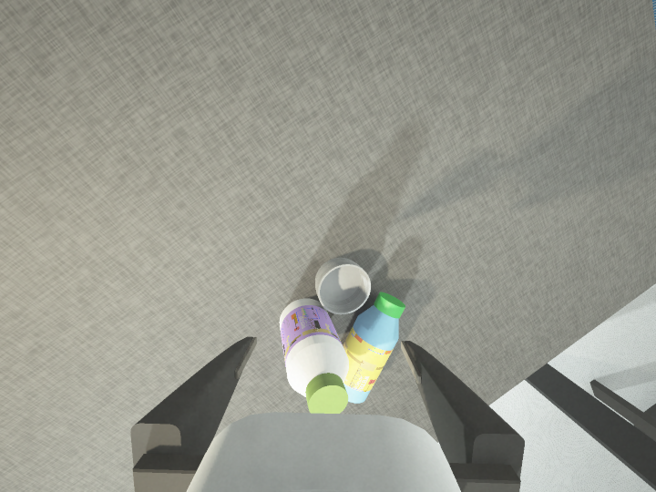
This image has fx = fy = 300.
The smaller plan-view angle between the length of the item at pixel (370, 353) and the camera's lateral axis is 65 degrees.
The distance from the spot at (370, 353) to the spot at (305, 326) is 8 cm.
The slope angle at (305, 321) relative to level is 90 degrees.
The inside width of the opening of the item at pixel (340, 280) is 5 cm.
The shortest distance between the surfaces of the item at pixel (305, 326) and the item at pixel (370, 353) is 2 cm.
